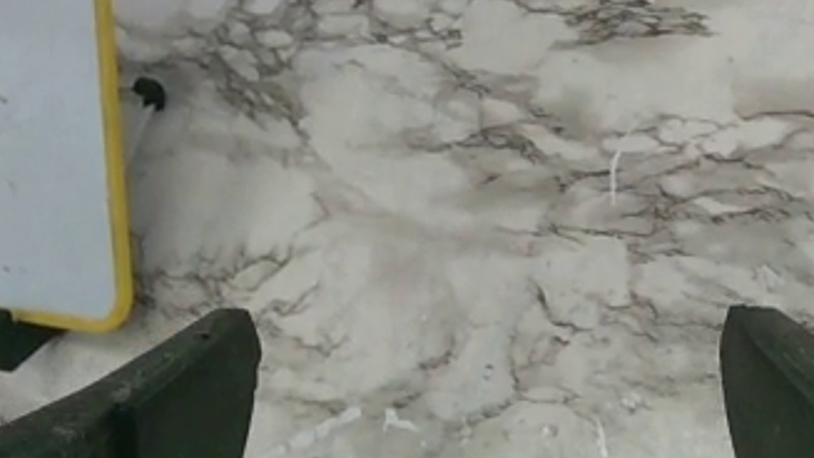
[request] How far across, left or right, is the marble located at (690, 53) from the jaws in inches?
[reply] right by 3.1 inches
